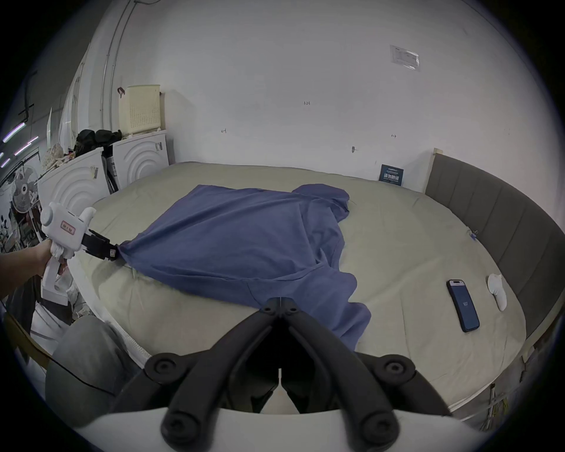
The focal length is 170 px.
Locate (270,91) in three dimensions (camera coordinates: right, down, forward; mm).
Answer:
(-81, -933, 909)

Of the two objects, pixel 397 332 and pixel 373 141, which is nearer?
pixel 397 332

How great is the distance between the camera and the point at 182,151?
1.32 metres

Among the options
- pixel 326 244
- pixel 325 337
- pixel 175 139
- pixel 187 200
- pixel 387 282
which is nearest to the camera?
pixel 325 337

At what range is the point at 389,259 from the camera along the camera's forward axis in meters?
0.35

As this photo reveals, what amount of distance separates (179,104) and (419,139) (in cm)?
197.0

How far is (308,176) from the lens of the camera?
93.7 centimetres

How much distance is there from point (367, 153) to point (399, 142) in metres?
0.26

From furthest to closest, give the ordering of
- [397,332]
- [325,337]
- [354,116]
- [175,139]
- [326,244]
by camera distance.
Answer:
[175,139] > [354,116] > [326,244] > [397,332] > [325,337]

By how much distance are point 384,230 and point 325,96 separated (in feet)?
3.10

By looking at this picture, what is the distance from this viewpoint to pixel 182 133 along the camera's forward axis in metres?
1.22

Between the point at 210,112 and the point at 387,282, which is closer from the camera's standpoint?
the point at 387,282

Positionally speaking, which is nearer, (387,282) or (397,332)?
(397,332)

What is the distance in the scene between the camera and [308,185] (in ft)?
2.07

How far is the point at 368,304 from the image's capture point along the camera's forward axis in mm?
256

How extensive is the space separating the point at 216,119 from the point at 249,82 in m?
0.40

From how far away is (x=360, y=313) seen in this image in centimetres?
20.5

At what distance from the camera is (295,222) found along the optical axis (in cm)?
45.6

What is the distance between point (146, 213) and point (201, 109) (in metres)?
1.11

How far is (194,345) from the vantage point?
0.18m

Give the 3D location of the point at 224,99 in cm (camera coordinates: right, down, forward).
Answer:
(-44.4, -97.4, 100.0)

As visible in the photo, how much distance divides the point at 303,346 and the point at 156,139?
1682mm

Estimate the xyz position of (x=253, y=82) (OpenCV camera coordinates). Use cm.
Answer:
(-20.5, -102.3, 89.4)
